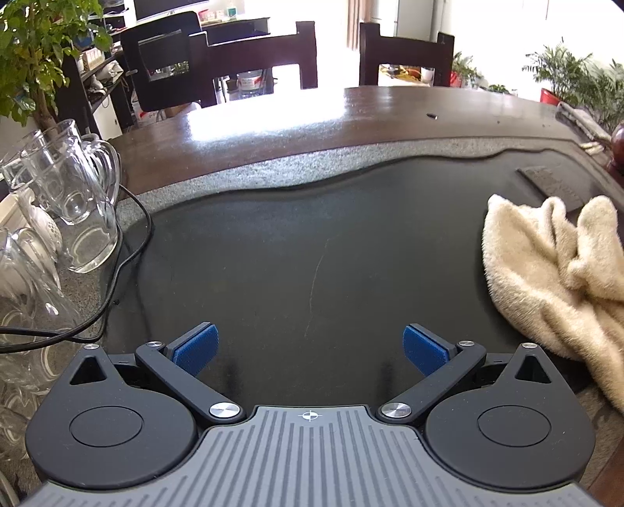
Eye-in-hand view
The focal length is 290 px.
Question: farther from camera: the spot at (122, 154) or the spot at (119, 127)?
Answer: The spot at (119, 127).

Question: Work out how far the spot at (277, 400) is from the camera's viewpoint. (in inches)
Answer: 6.0 in.

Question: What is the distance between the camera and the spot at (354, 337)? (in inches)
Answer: 7.0 in.

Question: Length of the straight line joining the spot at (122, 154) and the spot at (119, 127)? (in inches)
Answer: 65.5 in.

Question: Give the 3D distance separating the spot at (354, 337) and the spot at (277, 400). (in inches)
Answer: 2.4 in.

